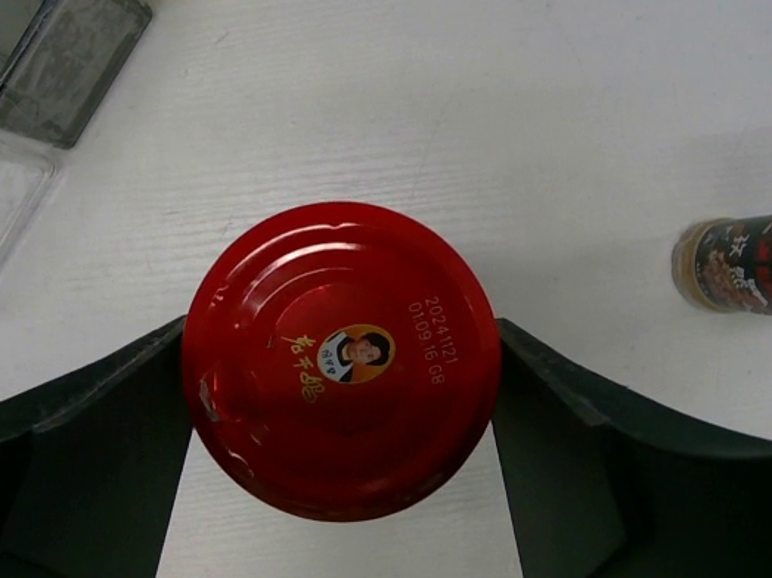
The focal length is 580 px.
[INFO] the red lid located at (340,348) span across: 6.5 cm
